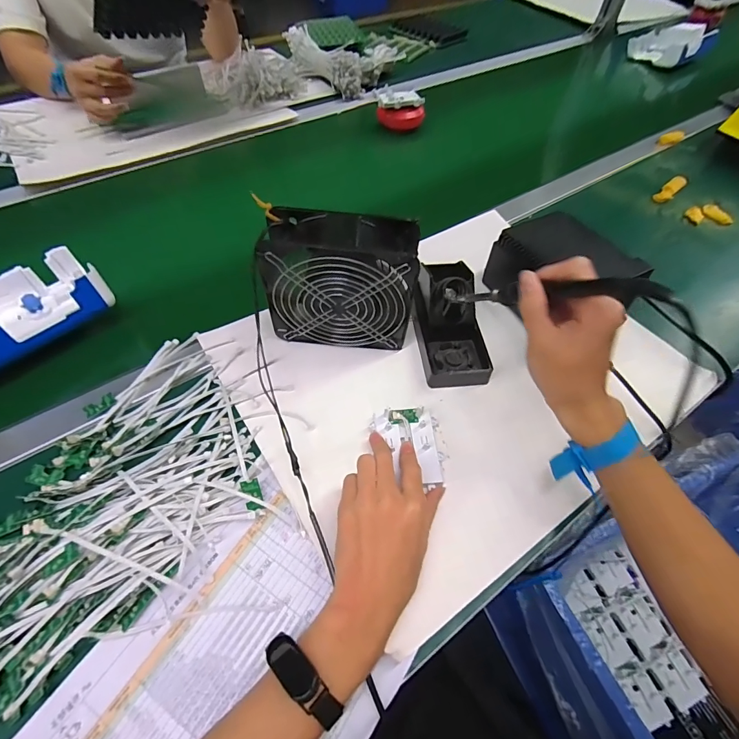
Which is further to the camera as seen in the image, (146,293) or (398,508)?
(146,293)

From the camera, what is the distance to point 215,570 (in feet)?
1.114

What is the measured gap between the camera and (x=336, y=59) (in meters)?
0.784

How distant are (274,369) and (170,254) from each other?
634 mm

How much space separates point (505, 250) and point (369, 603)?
0.406 metres

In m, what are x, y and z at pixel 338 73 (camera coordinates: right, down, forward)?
(-0.061, -0.584, 0.794)

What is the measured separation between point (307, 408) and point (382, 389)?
3.38 inches

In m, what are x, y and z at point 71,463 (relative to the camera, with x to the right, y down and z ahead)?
(-0.282, 0.089, 0.381)

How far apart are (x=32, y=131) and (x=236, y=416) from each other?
70.3 centimetres

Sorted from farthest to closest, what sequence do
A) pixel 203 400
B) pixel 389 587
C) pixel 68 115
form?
pixel 68 115 → pixel 203 400 → pixel 389 587

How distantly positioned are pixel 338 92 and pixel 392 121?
0.172m

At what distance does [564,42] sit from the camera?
1119 mm

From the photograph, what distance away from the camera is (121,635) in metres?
0.311

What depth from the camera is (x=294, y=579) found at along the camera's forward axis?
1.119 ft

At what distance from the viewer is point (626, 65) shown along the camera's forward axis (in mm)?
1029

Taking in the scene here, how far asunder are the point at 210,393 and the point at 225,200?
2.708 feet

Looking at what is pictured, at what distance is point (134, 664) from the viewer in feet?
1.002

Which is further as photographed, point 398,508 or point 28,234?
point 28,234

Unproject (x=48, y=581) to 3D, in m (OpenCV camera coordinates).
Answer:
(-0.245, 0.162, 0.307)

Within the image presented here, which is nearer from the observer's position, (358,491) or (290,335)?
(358,491)

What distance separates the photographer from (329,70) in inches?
31.77

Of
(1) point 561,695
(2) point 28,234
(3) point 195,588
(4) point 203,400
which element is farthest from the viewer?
(2) point 28,234

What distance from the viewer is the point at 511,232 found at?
1.581ft
